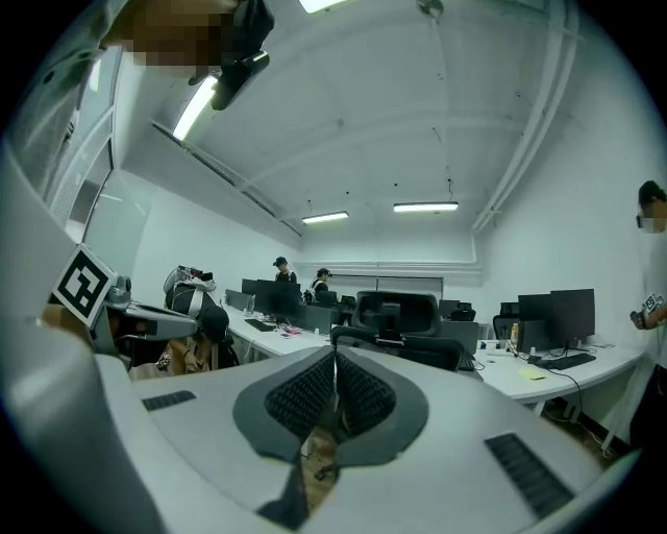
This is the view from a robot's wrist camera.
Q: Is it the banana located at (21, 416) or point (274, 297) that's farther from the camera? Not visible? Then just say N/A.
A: N/A
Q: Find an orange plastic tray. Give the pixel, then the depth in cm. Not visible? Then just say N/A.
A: N/A
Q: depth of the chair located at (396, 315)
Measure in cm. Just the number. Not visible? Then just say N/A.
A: 47
